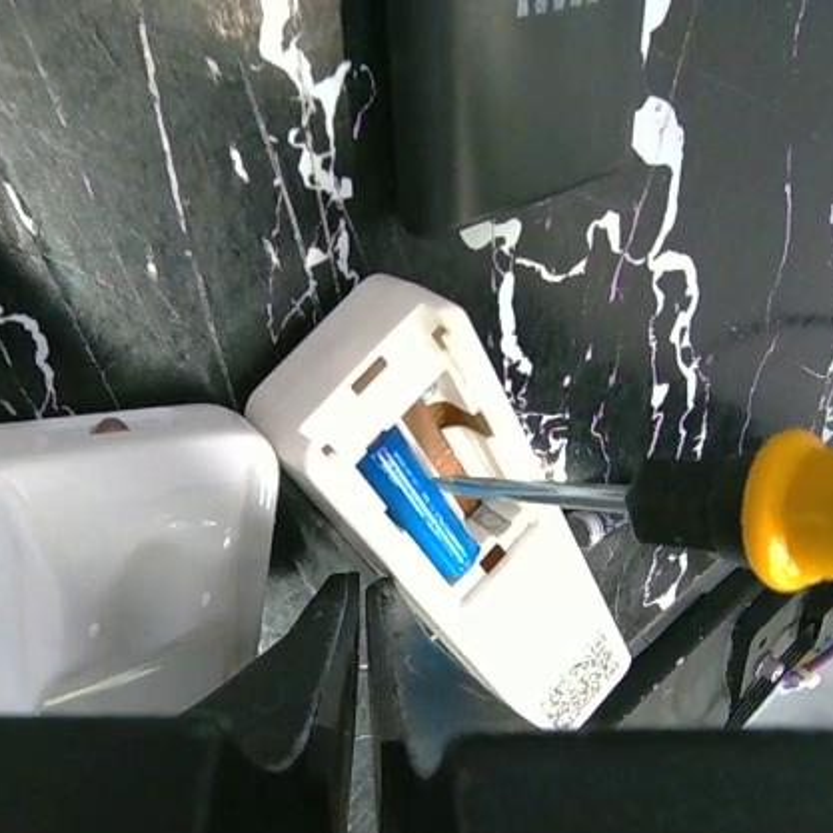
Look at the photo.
If someone wants to set a spoon beside the screwdriver at (804, 510) on the side opposite the gripper, which side, left or right, in the camera's view should they use?
Answer:
right
If the gripper must move toward the screwdriver at (804, 510), should it shift right or left in this view?
Answer:
right
